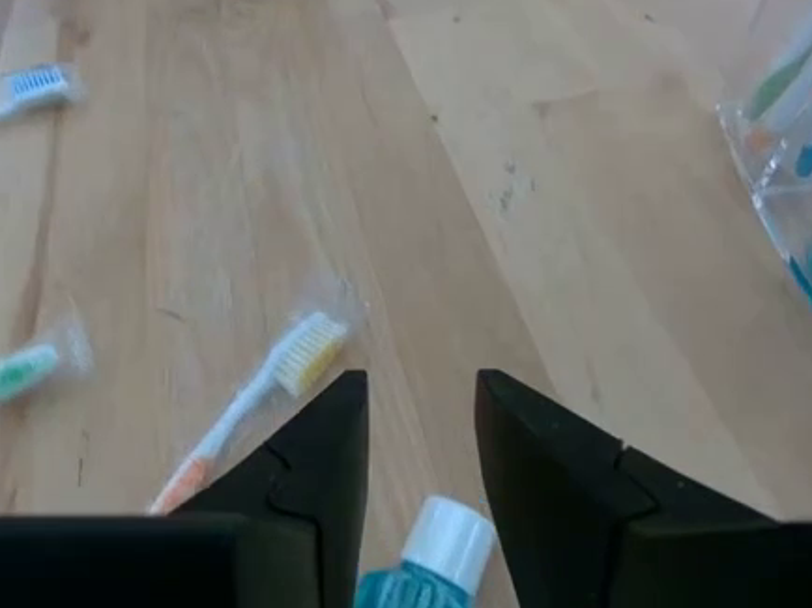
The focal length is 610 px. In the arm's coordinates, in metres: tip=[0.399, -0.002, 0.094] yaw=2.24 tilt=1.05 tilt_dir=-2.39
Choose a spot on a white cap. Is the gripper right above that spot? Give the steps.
White cap: at (453, 537)
Going straight down, the gripper lands at: (436, 524)
Offset right in the image ≈ 0.004 m
Offset up in the image ≈ -0.003 m
Image right, in the arm's axes = (cos(yaw), sin(yaw)) = (cos(2.24), sin(2.24)) = (-0.620, 0.784)
Image up, in the arm's axes = (-sin(yaw), cos(yaw)) = (-0.784, -0.620)
Move = offset right × image right + offset up × image up = 0.004 × (-0.620, 0.784) + (-0.003) × (-0.784, -0.620) = (0.000, 0.005) m
Goal = tip + move = (0.399, -0.002) + (0.000, 0.005) = (0.399, 0.003) m
Distance to move = √(0.000² + 0.005²) = 0.005 m
Lined up (within 0.02 m)? 0.005 < 0.02, so yes
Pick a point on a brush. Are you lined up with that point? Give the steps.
Brush: at (15, 373)
Going straight down, the gripper lands at: (436, 524)
Offset right in the image ≈ -0.149 m
Offset up in the image ≈ 0.060 m
Image right, in the arm's axes = (cos(yaw), sin(yaw)) = (cos(2.24), sin(2.24)) = (-0.620, 0.784)
Image up, in the arm's axes = (-sin(yaw), cos(yaw)) = (-0.784, -0.620)
Move = offset right × image right + offset up × image up = -0.149 × (-0.620, 0.784) + 0.060 × (-0.784, -0.620) = (0.045, -0.154) m
Goal = tip + move = (0.399, -0.002) + (0.045, -0.154) = (0.444, -0.156) m
Distance to move = √(0.045² + (-0.154)²) = 0.160 m
Lined up (within 0.02 m)? 0.160 ≥ 0.02, so no
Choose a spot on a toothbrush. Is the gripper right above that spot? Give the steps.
Toothbrush: at (304, 354)
Going straight down, the gripper lands at: (436, 524)
Offset right in the image ≈ -0.042 m
Offset up in the image ≈ 0.064 m
Image right, in the arm's axes = (cos(yaw), sin(yaw)) = (cos(2.24), sin(2.24)) = (-0.620, 0.784)
Image up, in the arm's axes = (-sin(yaw), cos(yaw)) = (-0.784, -0.620)
Move = offset right × image right + offset up × image up = -0.042 × (-0.620, 0.784) + 0.064 × (-0.784, -0.620) = (-0.024, -0.073) m
Goal = tip + move = (0.399, -0.002) + (-0.024, -0.073) = (0.375, -0.075) m
Distance to move = √((-0.024)² + (-0.073)²) = 0.077 m
Lined up (within 0.02 m)? 0.077 ≥ 0.02, so no
